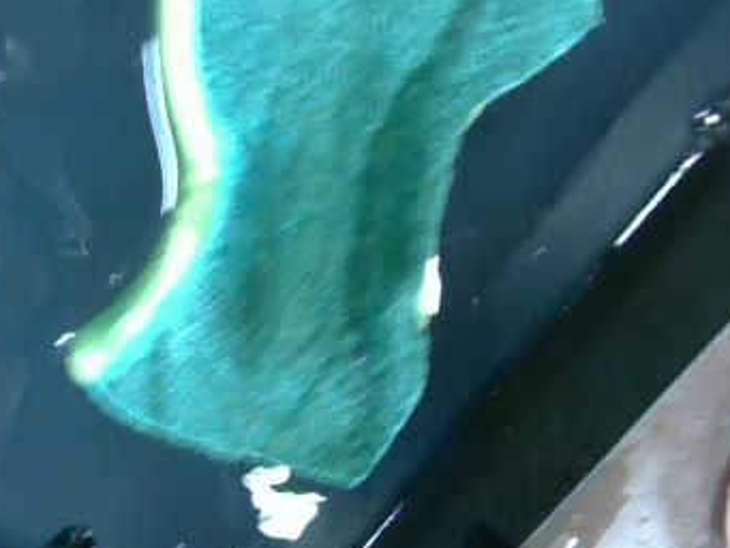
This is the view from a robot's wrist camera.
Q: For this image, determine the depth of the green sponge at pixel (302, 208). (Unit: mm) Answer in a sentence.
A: The green sponge at pixel (302, 208) lies at roughly 123 millimeters from the camera.
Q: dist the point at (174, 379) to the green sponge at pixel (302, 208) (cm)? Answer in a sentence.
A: The segment joining the point at (174, 379) and the green sponge at pixel (302, 208) has a length of 4.2 centimeters.
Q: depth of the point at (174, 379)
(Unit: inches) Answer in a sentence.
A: Along the camera's viewing axis, the point at (174, 379) is 5.2 inches out.
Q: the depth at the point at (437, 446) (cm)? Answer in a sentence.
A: The point at (437, 446) lies at roughly 19.1 centimeters from the camera.
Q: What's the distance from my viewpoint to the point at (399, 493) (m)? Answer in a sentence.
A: Along the camera's viewing axis, the point at (399, 493) is 0.194 meters out.
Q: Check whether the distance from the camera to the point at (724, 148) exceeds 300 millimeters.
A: nope
